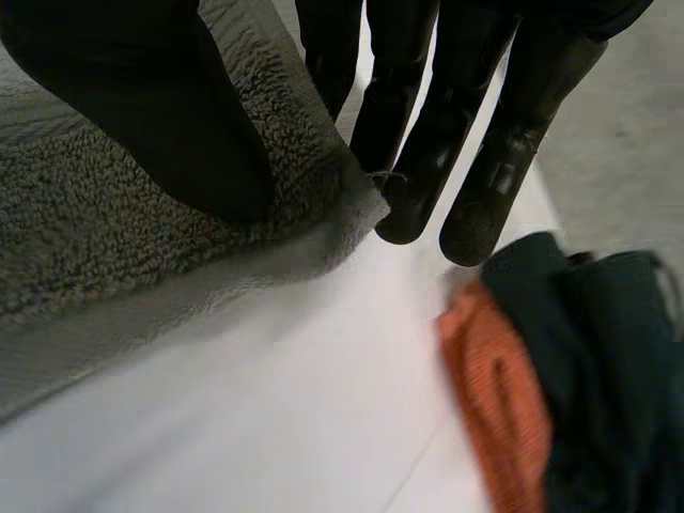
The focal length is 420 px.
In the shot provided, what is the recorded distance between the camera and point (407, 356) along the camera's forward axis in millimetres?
266

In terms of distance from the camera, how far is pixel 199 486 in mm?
160

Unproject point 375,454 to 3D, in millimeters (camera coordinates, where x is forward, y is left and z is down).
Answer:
(226, -20, 109)

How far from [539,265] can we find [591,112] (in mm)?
396

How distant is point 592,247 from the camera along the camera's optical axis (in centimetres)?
59.5

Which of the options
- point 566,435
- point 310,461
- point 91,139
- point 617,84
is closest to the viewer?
point 91,139

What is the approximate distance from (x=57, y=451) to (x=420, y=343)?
20.5 centimetres

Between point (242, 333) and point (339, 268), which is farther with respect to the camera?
point (339, 268)

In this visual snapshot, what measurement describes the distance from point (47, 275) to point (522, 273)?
24.5 cm

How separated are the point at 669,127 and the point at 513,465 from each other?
47.4 centimetres

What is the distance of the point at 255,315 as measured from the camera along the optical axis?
196 millimetres

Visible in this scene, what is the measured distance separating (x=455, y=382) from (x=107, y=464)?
0.707 feet

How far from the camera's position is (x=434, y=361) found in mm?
284

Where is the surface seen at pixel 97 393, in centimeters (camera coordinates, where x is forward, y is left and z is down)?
(14.4, 8.3, 4.9)

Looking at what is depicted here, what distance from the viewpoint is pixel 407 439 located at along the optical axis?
0.808 feet

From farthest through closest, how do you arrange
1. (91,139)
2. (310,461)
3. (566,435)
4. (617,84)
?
(617,84) → (566,435) → (310,461) → (91,139)

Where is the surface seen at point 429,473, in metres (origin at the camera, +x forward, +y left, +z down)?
(0.252, -0.055, 0.133)

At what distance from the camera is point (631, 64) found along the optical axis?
505 mm

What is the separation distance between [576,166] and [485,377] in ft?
1.455

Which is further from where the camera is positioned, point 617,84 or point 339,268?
point 617,84

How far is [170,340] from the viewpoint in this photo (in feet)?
0.542

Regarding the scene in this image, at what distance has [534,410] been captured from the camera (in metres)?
0.247

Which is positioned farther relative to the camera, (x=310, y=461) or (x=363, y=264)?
(x=363, y=264)
